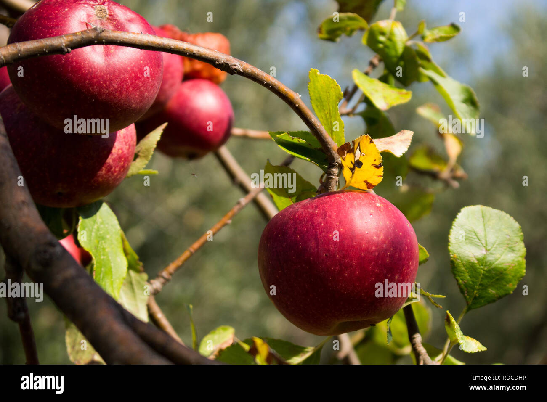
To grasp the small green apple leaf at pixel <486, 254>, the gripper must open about 3.8 centimeters.
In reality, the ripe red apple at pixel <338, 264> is 7.1 centimeters wide.
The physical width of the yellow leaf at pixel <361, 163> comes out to 2.3 centimeters.
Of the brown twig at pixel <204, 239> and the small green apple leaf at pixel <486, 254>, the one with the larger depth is the brown twig.
